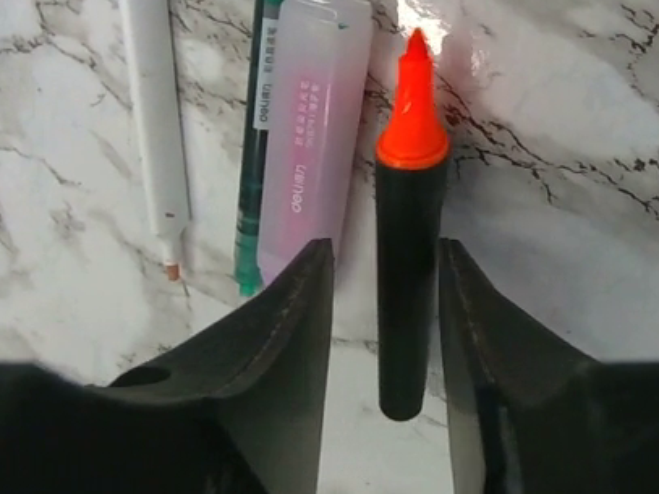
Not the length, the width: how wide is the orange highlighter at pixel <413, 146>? Probably around 0.014 metres.
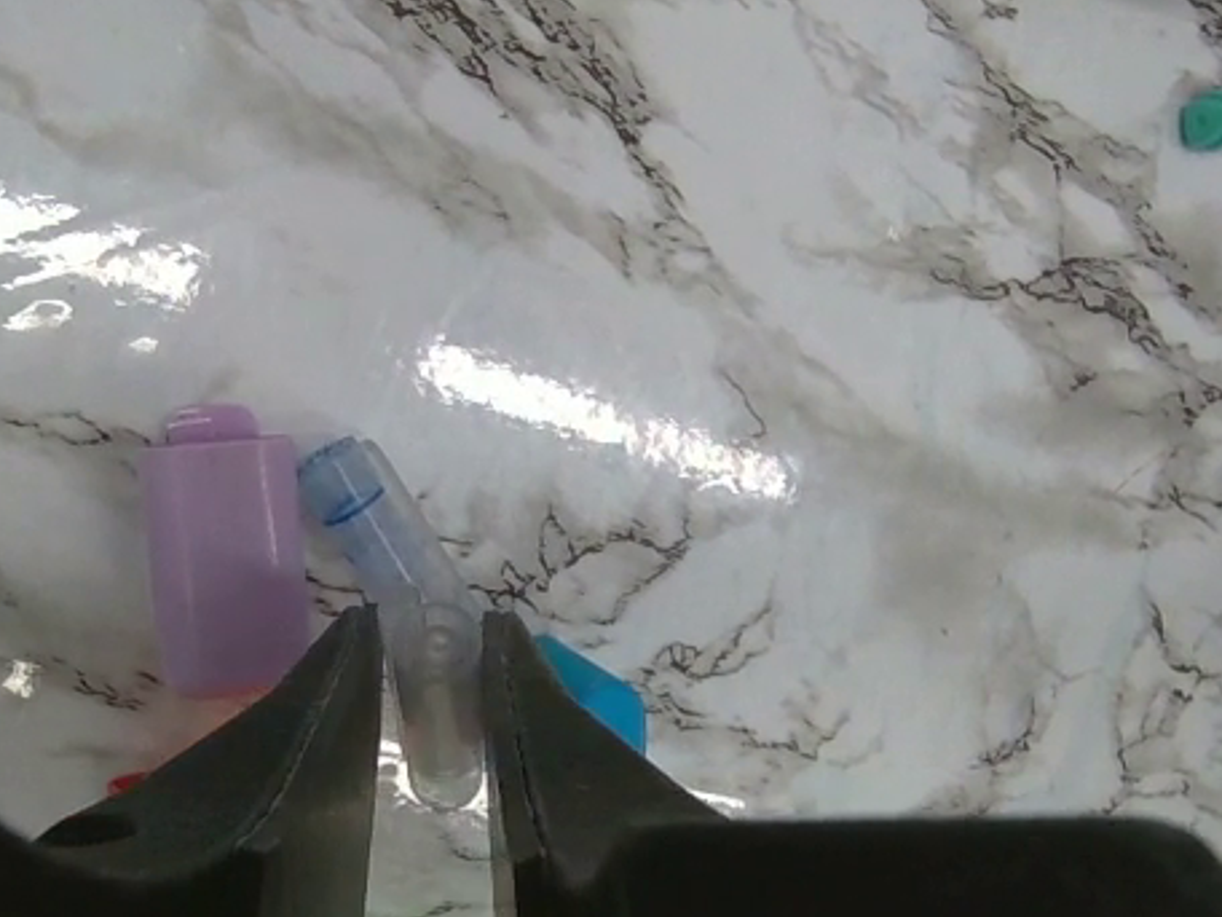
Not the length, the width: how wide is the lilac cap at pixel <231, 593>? Probably around 0.023 metres.
